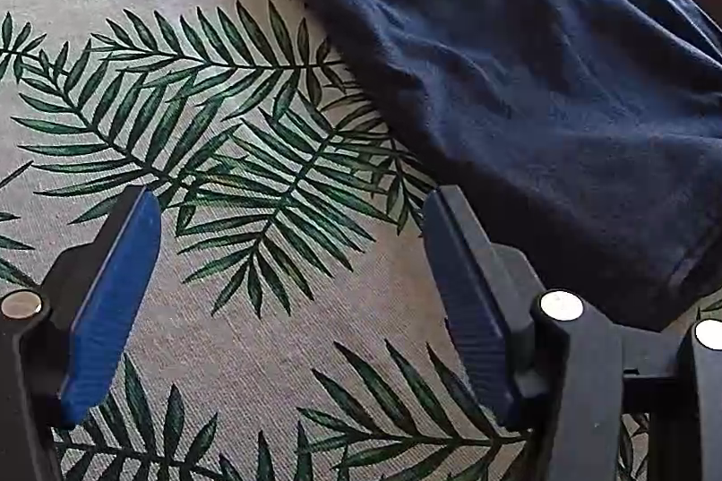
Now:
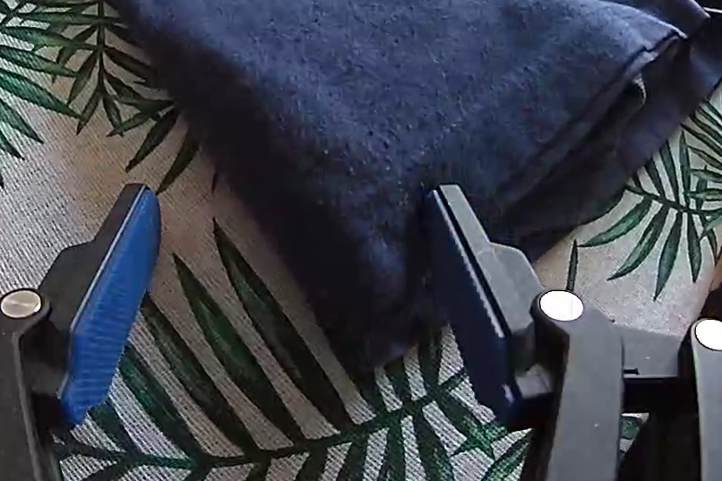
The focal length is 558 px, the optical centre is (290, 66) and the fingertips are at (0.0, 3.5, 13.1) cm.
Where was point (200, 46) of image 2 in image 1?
[496, 180]
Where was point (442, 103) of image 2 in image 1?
[637, 217]
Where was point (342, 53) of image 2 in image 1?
[576, 184]
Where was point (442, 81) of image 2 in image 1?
[635, 202]
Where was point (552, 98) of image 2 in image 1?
[696, 214]
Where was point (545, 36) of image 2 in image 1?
[689, 169]
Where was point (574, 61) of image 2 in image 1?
[707, 187]
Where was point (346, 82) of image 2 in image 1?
[582, 204]
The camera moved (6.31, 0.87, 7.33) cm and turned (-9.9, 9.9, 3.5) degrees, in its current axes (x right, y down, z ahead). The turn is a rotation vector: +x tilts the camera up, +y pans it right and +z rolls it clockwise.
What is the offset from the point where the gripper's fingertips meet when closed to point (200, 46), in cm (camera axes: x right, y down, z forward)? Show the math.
Same point in image 1: (496, 180)
Lens distortion: too large to triangulate
Estimated depth ~ 13.5 cm
Right of the camera = (x - centre x) * depth / focal length = (200 - 290) * 13.5 / 558 = -2.2 cm
Down from the camera = (y - centre y) * depth / focal length = (46 - 66) * 13.5 / 558 = -0.5 cm
Offset = (right, down, depth) - fingertips = (-2.2, -0.5, 13.5) - (0.0, 3.5, 13.1) = (-2.2, -4.0, 0.4) cm
Between the fingers? no
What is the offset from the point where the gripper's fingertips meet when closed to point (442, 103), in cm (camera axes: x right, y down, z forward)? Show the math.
Same point in image 1: (637, 217)
Lens distortion: too large to triangulate
Estimated depth ~ 12.6 cm
Right of the camera = (x - centre x) * depth / focal length = (442 - 290) * 12.6 / 558 = 3.4 cm
Down from the camera = (y - centre y) * depth / focal length = (103 - 66) * 12.6 / 558 = 0.8 cm
Offset = (right, down, depth) - fingertips = (3.4, 0.8, 12.6) - (0.0, 3.5, 13.1) = (3.4, -2.7, -0.5) cm
Between the fingers? no
